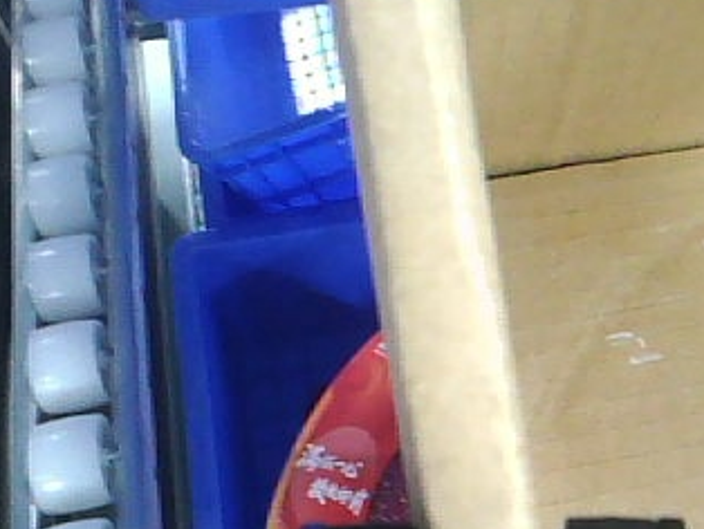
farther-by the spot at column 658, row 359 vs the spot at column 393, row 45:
202 mm
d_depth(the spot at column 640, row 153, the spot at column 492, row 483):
231 mm
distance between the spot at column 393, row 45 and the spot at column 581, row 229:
227 mm
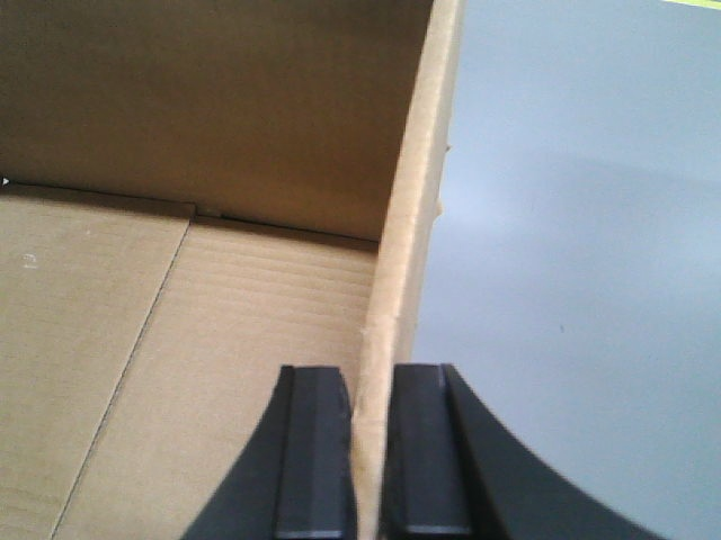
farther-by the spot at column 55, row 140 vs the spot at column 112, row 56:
80 mm
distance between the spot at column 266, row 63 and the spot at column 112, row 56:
73 mm
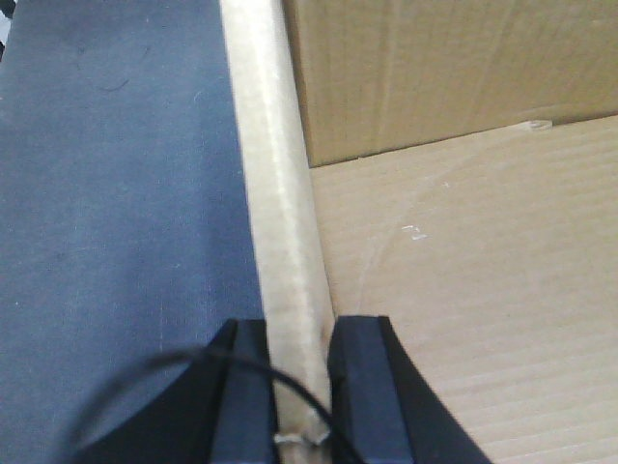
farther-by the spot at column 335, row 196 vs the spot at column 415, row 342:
54 mm
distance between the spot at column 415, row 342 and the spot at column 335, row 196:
108 mm
